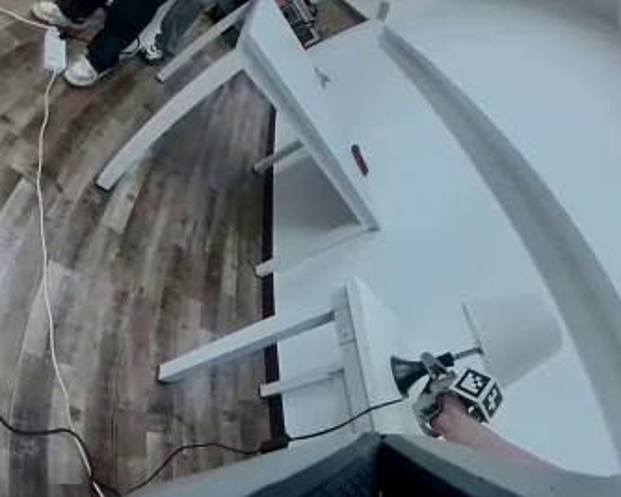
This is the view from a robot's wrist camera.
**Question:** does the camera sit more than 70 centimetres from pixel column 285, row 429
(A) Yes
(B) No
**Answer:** A

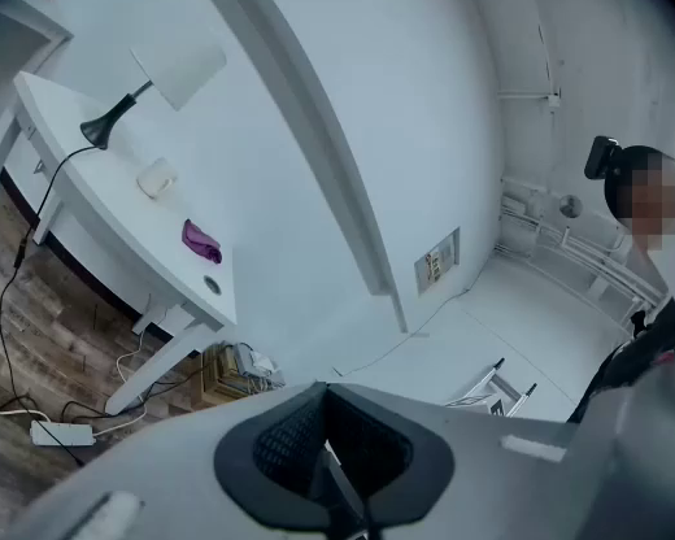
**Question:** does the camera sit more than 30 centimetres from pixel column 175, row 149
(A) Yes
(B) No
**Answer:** A

